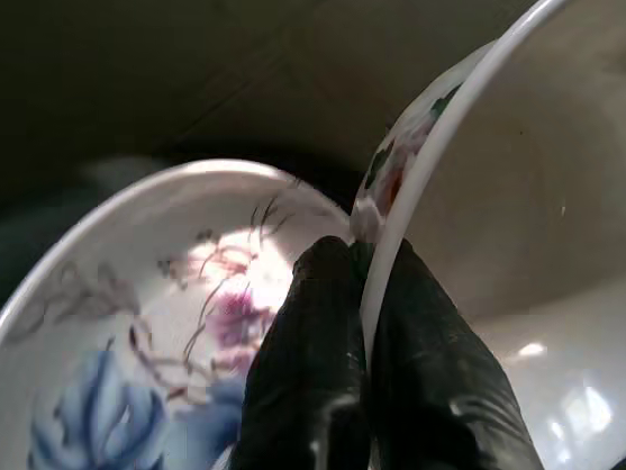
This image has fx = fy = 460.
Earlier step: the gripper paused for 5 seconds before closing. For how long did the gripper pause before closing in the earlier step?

The gripper paused for 5 seconds before closing.

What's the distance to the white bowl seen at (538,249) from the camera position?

14.5 cm

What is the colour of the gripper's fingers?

Black

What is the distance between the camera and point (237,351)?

17.6 cm

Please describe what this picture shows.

A dark two-fingered gripper holds the rim of a pale dish with a floral exterior, beside another pale dish decorated with flowers, against a dark background.

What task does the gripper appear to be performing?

Handling a bowl

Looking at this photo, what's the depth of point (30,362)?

13.2 cm

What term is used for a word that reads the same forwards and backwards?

A palindrome

